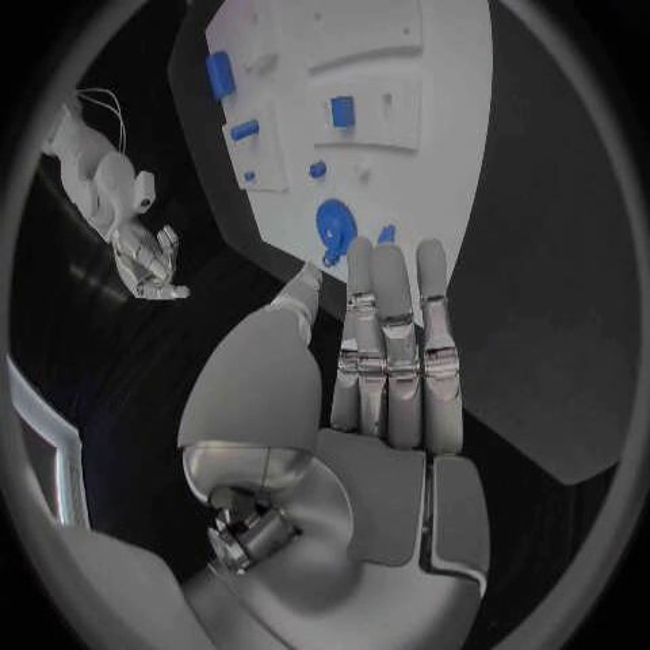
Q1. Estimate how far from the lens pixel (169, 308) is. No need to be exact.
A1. I'd say 0.91 meters.

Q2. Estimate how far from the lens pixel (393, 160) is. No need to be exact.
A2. I'd say 0.13 meters.

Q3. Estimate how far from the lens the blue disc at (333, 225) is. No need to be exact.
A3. I'd say 0.21 meters.

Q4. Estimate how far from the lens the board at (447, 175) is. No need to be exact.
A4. I'd say 0.11 meters.

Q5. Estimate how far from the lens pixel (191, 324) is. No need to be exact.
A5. I'd say 0.81 meters.

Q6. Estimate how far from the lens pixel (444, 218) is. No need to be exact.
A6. I'd say 0.13 meters.

